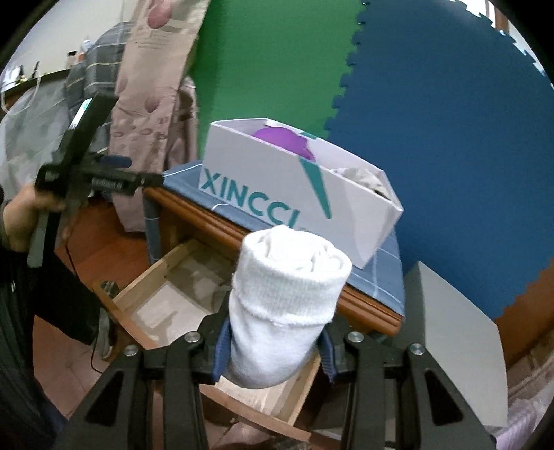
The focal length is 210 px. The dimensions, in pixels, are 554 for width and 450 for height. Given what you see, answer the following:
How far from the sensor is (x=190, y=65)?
0.591 m

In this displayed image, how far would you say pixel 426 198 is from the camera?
1.676 feet

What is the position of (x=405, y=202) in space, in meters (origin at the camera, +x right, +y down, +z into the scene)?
(0.405, -0.111, 0.552)

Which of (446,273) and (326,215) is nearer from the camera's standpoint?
(326,215)

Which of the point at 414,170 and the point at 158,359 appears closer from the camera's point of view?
the point at 158,359

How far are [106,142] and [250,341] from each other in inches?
40.33

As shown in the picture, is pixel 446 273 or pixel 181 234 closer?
pixel 181 234

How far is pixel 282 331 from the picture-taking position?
7.9 cm

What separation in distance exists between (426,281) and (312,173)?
1.449ft

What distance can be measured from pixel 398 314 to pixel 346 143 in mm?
495

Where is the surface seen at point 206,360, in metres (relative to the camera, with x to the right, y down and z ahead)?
(-0.024, 0.045, 0.067)

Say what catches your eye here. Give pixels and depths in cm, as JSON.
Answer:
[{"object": "rolled white underwear", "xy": [287, 298], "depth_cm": 7.5}, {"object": "open wooden drawer", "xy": [145, 294], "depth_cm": 38.2}]

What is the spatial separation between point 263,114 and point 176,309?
0.650 m

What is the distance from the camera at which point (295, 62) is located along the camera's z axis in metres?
0.496

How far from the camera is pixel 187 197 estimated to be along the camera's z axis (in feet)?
1.063

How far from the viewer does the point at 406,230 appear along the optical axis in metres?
0.586

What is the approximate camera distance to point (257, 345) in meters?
0.083

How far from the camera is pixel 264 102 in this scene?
0.618 meters
